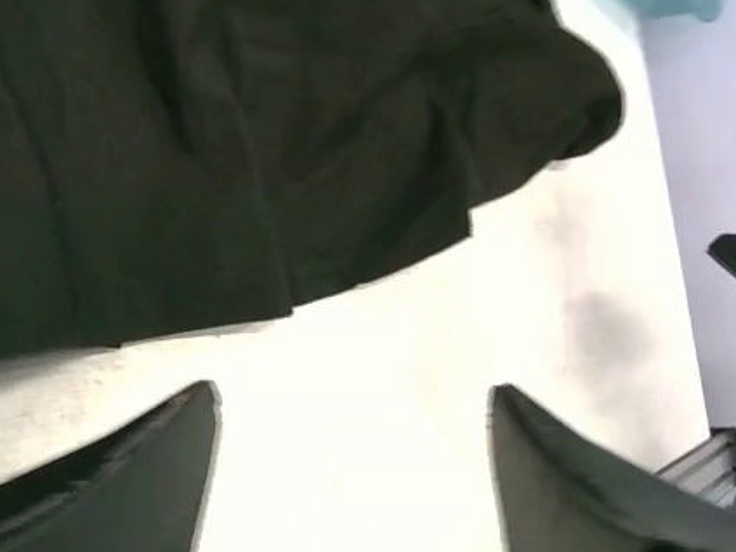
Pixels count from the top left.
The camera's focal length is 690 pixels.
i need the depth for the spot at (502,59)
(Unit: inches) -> Looks like 17.7 in.
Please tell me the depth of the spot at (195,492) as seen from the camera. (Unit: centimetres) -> It's roughly 13.1 cm from the lens.
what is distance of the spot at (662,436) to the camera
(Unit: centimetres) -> 65.8 cm or so.
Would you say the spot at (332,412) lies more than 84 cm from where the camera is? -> nope
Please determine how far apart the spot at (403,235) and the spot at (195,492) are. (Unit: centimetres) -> Estimated: 27.5 cm.
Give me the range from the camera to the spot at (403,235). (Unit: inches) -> I'd estimate 15.5 in.
